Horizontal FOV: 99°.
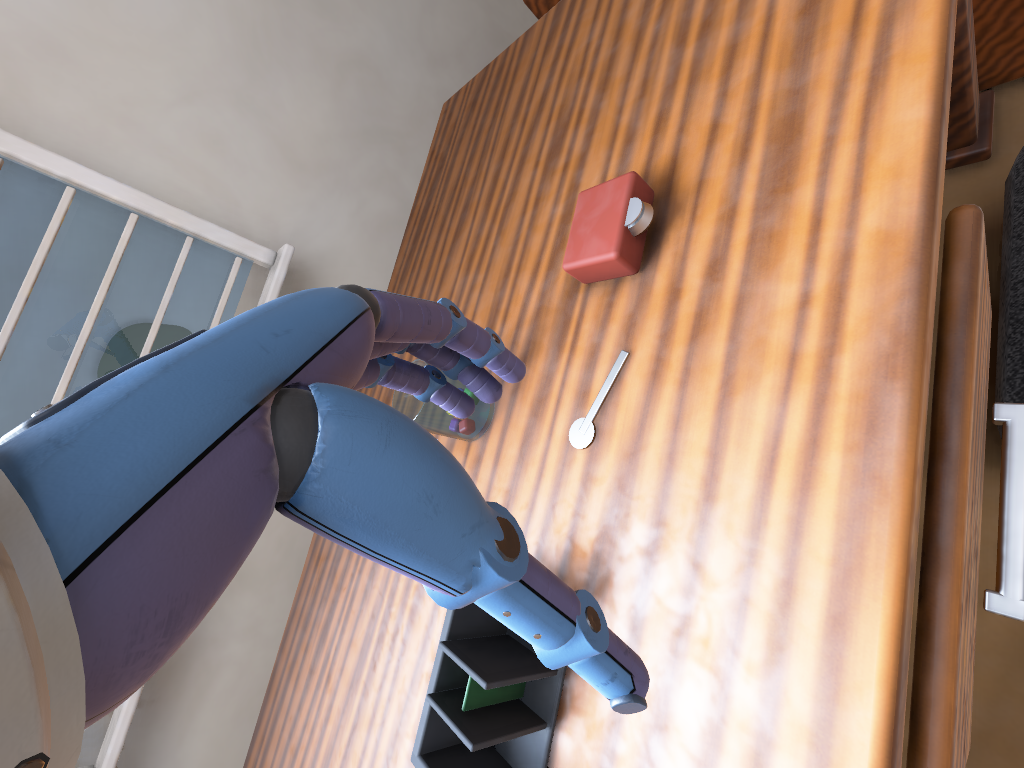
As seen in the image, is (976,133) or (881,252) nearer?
(881,252)

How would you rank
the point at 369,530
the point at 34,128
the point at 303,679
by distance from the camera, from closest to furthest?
the point at 369,530
the point at 303,679
the point at 34,128

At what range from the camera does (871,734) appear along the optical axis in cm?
27.9

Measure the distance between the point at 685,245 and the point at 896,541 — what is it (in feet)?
1.097

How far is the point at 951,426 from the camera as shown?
36.5cm

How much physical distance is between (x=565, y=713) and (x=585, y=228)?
53.7 cm

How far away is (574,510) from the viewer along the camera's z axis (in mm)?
499

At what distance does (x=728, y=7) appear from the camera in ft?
1.794

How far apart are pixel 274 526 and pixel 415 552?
163.4cm

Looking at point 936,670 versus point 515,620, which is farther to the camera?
point 936,670

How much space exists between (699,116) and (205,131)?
1.459 metres

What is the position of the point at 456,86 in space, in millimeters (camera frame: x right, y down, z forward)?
(-240, -1286, 1882)

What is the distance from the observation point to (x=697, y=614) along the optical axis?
374 millimetres

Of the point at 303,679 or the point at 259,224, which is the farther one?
the point at 259,224

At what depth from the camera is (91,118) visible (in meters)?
1.153

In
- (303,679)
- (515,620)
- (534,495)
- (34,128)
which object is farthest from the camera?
(34,128)

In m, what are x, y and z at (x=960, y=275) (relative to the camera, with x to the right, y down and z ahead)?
(0.400, -0.097, 0.389)

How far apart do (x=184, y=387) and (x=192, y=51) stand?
180.3 centimetres

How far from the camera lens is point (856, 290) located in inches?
14.03

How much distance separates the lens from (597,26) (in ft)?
2.480

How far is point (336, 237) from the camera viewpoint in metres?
1.570

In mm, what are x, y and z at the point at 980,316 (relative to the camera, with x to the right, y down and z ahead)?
(435, -63, 404)

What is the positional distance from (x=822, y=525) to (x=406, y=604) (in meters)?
0.583
